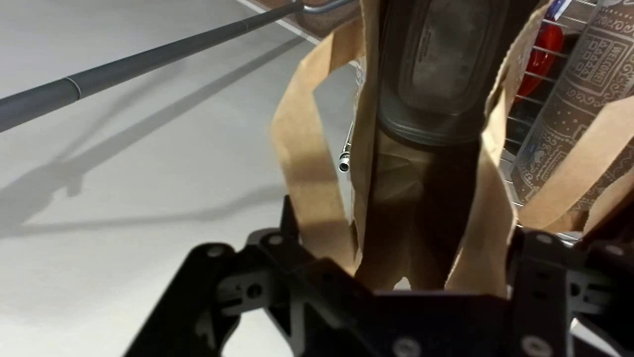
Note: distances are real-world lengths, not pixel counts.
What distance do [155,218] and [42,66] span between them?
1.309 ft

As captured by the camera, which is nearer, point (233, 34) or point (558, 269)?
point (558, 269)

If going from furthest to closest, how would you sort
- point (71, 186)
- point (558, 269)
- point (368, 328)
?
point (71, 186) > point (558, 269) > point (368, 328)

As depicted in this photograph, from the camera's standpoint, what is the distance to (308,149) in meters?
0.15

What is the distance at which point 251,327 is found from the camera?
441 millimetres

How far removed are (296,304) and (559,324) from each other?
6.0 cm

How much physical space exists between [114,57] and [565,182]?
851 millimetres

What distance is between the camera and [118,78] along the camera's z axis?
47.9 cm

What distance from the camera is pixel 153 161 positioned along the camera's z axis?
59.3cm

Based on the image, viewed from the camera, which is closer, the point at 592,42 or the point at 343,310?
the point at 343,310

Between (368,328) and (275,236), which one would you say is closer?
(368,328)

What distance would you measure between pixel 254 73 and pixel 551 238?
973 millimetres

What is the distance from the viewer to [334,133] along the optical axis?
0.93 meters

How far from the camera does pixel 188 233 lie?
20.41 inches

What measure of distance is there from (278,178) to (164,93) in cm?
30.4

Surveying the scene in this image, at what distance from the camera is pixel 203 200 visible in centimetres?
57.6

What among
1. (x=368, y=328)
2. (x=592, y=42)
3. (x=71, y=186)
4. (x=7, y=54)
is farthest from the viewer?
(x=7, y=54)

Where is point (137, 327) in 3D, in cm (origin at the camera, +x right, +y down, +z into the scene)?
(-19.9, 16.3, 39.8)

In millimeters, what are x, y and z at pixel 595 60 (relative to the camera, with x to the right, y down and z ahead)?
(291, -125, 383)

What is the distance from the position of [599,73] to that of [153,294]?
21.72 inches

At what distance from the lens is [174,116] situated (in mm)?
708

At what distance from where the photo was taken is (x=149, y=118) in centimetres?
67.1

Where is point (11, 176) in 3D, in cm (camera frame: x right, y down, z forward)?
(-39.8, -0.4, 47.0)
